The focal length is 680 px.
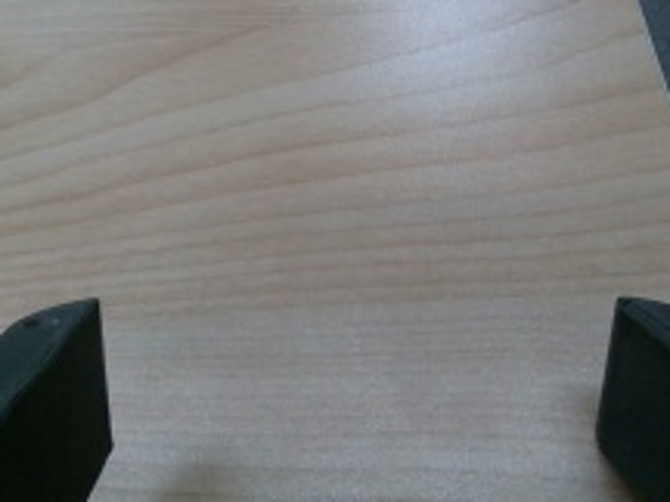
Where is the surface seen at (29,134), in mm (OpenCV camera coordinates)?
(-75, -29, 164)

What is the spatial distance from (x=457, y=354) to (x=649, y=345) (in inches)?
1.57

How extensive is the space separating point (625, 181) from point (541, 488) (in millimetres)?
62

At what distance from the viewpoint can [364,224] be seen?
0.439 feet

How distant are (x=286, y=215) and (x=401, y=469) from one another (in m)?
0.057

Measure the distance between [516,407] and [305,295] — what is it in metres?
0.042

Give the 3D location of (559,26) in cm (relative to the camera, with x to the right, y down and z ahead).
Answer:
(5.1, -5.1, 15.9)

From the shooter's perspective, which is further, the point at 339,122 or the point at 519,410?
the point at 339,122

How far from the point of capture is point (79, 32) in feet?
0.608

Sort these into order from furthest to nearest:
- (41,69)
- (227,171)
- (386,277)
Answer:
1. (41,69)
2. (227,171)
3. (386,277)

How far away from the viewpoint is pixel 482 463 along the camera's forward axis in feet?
0.342

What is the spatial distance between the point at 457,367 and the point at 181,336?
0.051 meters

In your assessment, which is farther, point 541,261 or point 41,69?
point 41,69

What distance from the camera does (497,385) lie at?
111 millimetres

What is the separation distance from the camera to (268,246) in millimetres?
134

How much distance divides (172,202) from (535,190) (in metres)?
0.074

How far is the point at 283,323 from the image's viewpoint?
123mm

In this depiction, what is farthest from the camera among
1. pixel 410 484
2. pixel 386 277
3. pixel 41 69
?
pixel 41 69

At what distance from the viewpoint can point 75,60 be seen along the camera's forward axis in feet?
0.585

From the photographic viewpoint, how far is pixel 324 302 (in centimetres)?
12.5

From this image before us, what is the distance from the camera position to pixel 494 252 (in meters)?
0.126

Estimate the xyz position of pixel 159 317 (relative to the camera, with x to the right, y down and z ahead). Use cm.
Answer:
(-3.4, 1.3, 12.8)

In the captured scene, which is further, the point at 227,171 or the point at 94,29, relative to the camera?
the point at 94,29
